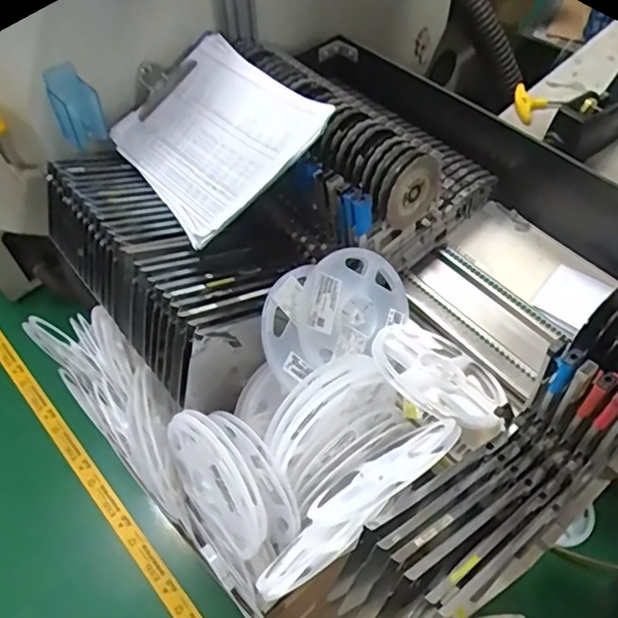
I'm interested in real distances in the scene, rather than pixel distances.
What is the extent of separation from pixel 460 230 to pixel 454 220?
65mm

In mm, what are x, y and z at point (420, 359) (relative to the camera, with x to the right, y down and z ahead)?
(136, 61, 686)

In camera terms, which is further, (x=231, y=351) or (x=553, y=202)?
(x=553, y=202)

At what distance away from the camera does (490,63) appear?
4.550 feet

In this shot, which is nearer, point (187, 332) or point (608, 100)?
point (187, 332)

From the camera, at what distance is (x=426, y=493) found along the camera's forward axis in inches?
20.99

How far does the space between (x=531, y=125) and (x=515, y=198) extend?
248 millimetres

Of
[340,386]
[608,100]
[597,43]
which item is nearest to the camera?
[340,386]

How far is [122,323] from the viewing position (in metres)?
0.742

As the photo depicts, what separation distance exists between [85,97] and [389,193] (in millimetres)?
434

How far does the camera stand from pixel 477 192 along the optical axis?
34.02 inches

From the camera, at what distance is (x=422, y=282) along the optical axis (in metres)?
0.861

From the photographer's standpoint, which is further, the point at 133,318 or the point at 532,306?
the point at 532,306

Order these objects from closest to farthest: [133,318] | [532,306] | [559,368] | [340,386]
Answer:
[559,368] < [340,386] < [133,318] < [532,306]

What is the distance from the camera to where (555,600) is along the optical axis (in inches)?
51.27

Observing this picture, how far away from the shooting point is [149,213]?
74.9 cm

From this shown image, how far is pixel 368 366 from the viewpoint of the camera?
2.100 ft

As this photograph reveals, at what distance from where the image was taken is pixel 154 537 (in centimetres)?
157.9

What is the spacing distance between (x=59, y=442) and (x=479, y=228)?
1288mm

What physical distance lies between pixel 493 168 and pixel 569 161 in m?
0.114

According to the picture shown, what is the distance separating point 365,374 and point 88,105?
0.512 m

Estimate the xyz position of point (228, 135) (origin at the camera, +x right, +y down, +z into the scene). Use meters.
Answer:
(-0.108, -0.234, 0.761)

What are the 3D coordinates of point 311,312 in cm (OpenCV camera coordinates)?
(0.3, 0.4, 66.7)
